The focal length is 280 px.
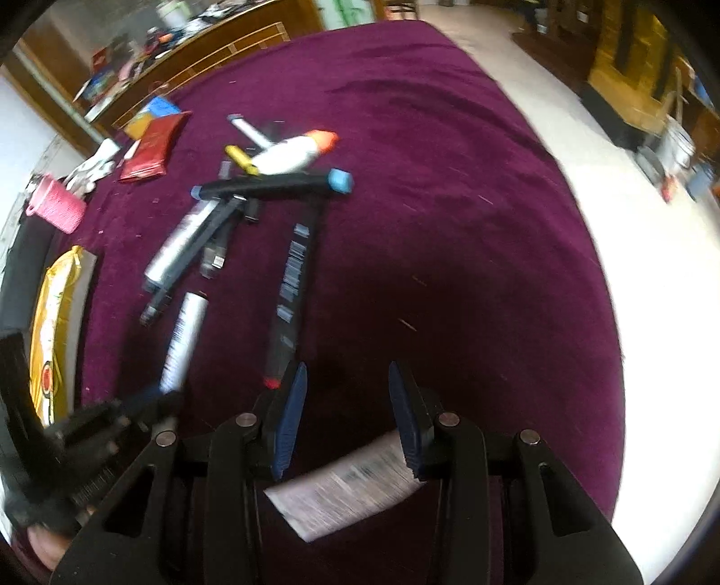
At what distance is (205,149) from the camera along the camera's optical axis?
0.922 feet

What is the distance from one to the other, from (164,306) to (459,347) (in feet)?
0.755

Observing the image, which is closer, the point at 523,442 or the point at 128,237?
the point at 523,442

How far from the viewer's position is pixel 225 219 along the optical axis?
0.664ft

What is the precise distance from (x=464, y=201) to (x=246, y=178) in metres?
0.166

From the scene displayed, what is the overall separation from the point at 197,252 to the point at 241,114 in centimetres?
22.3

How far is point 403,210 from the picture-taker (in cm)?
17.9

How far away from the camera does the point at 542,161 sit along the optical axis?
0.159 metres

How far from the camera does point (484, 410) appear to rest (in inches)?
4.94

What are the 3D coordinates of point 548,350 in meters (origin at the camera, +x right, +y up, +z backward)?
(0.113, -0.030, -0.124)

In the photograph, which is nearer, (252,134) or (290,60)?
(252,134)

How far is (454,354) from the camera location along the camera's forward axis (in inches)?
5.54

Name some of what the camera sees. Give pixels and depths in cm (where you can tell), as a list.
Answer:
- pink spool [58, 207]
- yellow bag [54, 315]
- pinkish-white tube [347, 491]: 12.0 cm
- marker [184, 342]: 17.7 cm

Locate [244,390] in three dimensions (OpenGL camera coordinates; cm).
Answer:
(-6.6, -6.1, -16.5)

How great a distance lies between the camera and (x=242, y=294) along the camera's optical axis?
18.9 centimetres

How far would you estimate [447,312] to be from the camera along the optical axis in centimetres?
15.0

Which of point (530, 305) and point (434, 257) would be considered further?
point (434, 257)
